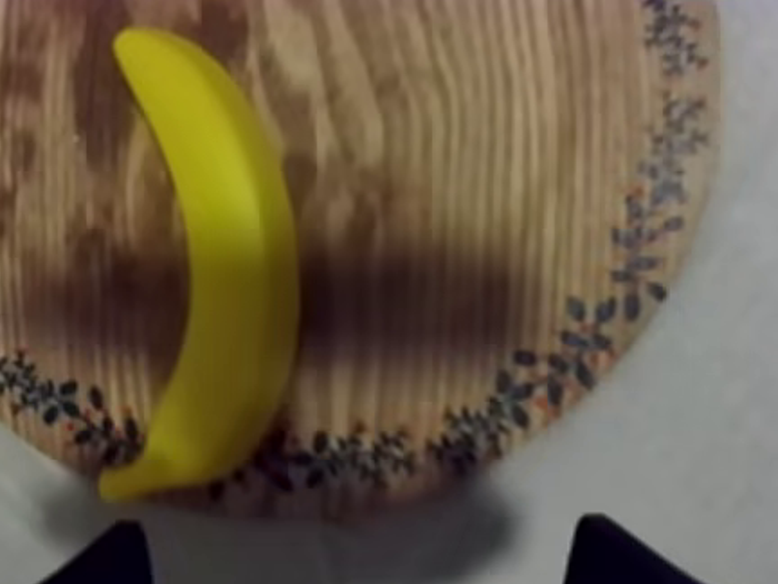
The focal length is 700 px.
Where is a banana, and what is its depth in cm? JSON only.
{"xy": [218, 269], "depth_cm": 20.7}
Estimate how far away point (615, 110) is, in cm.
21.0
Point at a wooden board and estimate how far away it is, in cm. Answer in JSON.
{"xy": [461, 161], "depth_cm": 21.8}
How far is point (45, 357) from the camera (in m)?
0.236
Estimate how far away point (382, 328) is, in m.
0.231
